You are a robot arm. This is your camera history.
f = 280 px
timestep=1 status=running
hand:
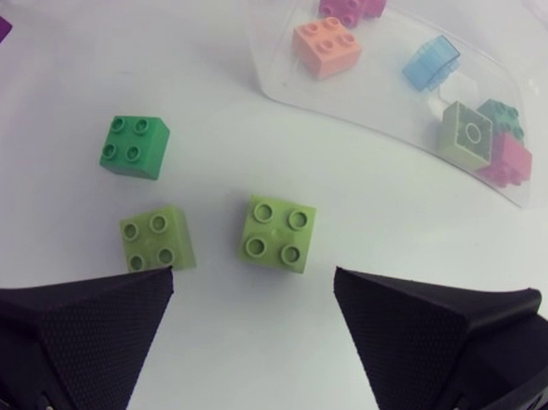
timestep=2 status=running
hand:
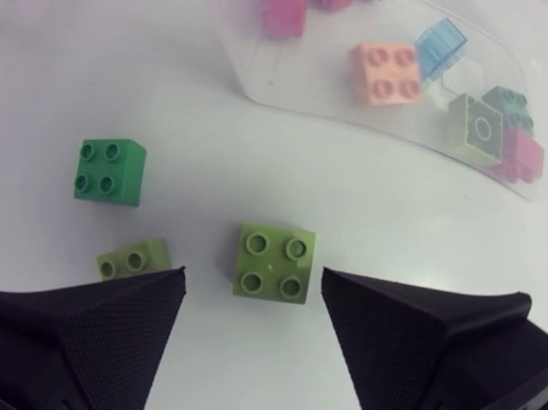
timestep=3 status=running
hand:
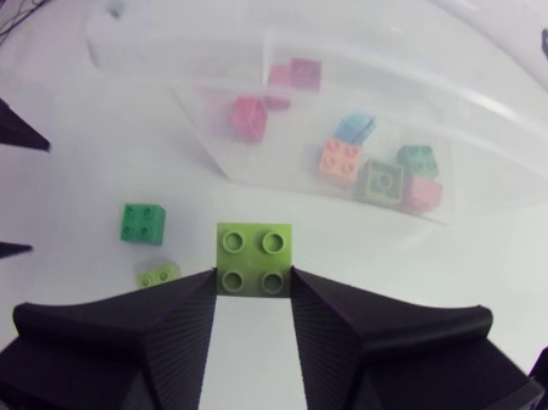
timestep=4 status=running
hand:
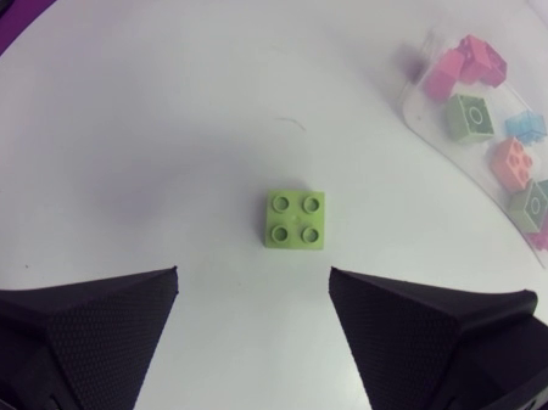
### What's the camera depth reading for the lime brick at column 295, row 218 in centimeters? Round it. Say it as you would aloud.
fifteen centimetres

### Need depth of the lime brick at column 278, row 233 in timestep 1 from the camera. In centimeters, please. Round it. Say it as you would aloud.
thirteen centimetres

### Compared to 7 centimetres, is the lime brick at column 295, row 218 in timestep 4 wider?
nope

